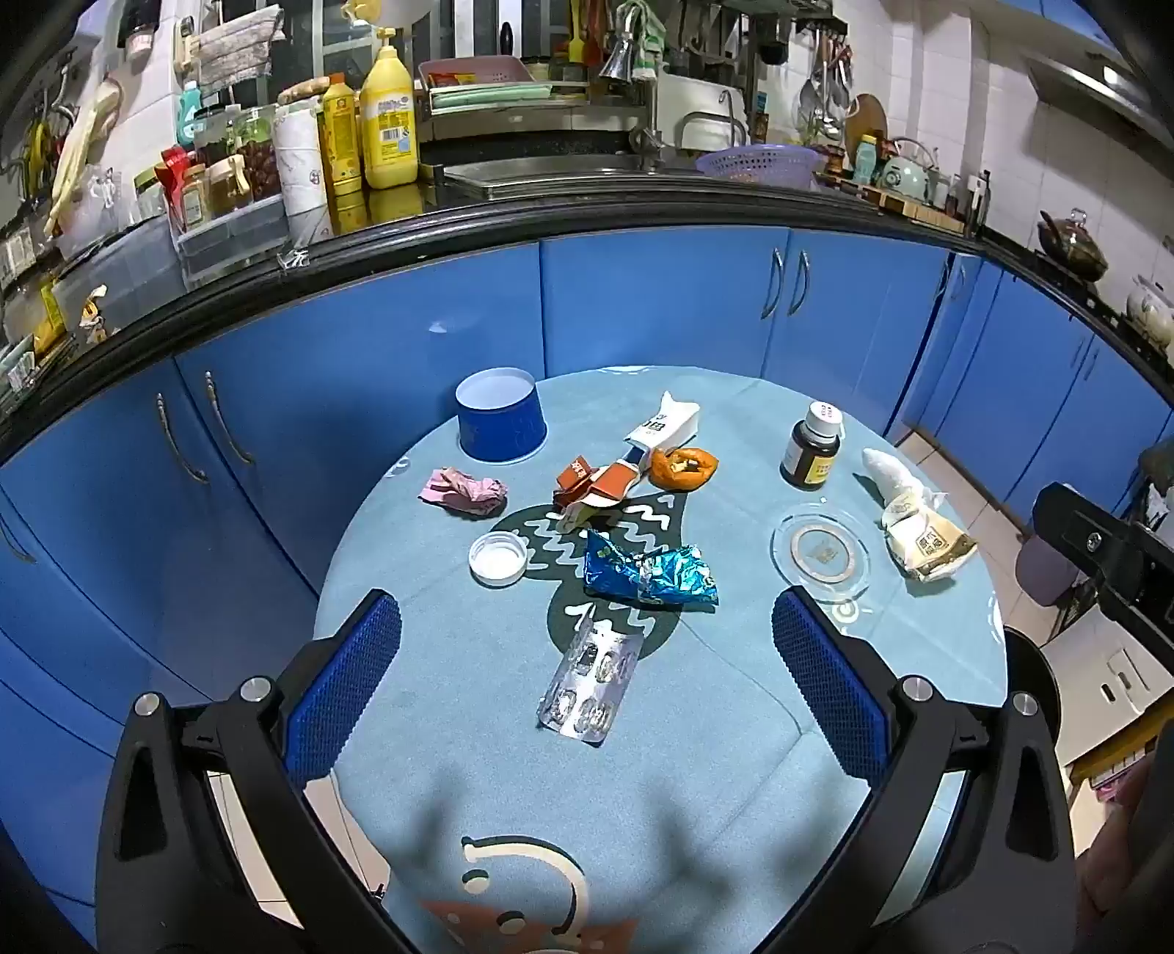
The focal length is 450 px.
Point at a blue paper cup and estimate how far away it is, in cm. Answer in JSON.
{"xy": [501, 415], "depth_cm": 35.9}
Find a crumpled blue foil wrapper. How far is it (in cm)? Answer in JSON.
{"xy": [650, 577], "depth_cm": 27.4}
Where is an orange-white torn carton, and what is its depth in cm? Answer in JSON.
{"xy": [610, 481], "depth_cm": 32.1}
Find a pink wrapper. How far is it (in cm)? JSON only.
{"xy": [464, 492], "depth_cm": 32.3}
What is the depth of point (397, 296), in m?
0.36
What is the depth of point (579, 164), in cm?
78.3
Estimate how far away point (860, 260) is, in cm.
62.7
